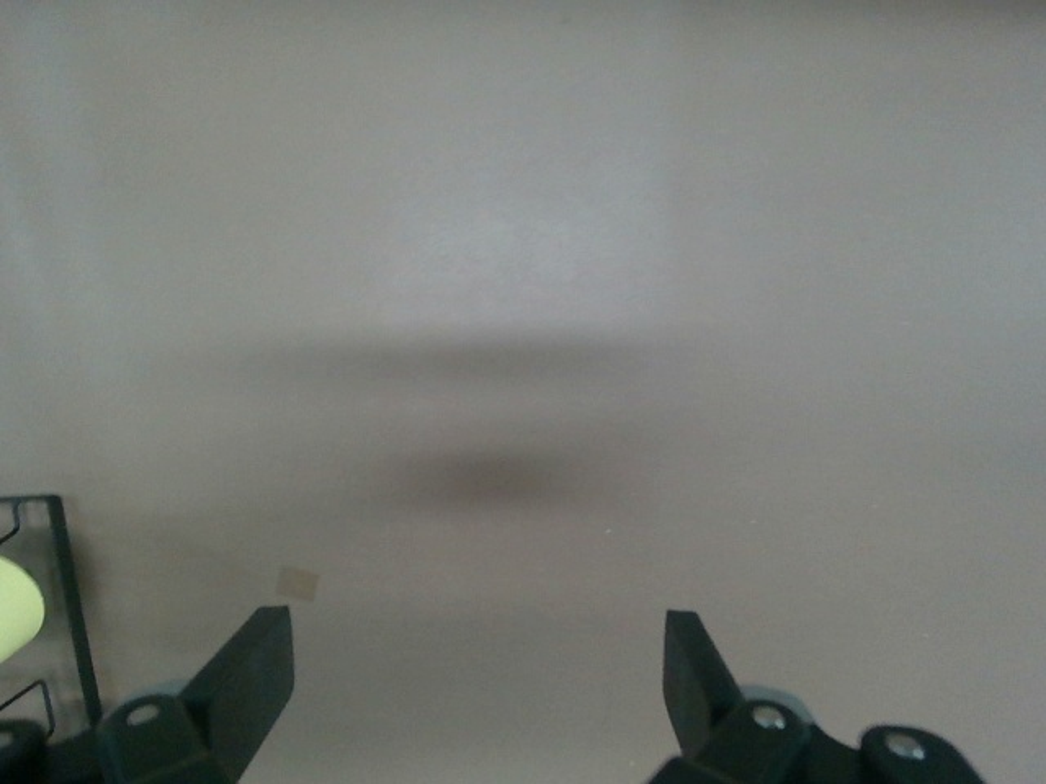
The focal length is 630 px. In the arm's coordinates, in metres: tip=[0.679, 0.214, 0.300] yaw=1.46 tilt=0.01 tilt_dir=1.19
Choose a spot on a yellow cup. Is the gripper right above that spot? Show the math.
Yellow cup: pixel (20, 592)
Where the gripper would land: (504, 427)
Error right in the picture ≈ -0.301 m
Error up in the picture ≈ -0.086 m
Picture right, in the arm's axes = (cos(yaw), sin(yaw)) = (cos(1.46), sin(1.46)) = (0.111, 0.994)
Picture up, in the arm's axes = (-sin(yaw), cos(yaw)) = (-0.994, 0.111)
Move = error right · picture right + error up · picture up = -0.301 · (0.111, 0.994) + (-0.086) · (-0.994, 0.111) = (0.052, -0.309) m
New position = tip + move = (0.679, 0.214) + (0.052, -0.309) = (0.731, -0.095) m
Distance to move = √(0.052² + (-0.309)²) = 0.313 m
Lined up (within 0.02 m)? 0.313 ≥ 0.02, so no
